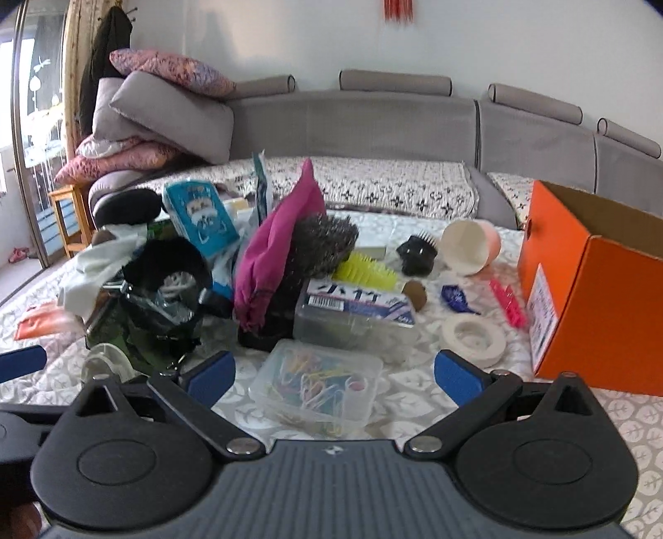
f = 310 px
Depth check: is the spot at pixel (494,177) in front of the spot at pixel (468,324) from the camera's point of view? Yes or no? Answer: No
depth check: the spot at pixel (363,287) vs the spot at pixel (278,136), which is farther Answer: spot at pixel (278,136)
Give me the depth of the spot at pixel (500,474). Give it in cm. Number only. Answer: 4.4
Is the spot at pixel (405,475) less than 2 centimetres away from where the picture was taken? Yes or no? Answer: No
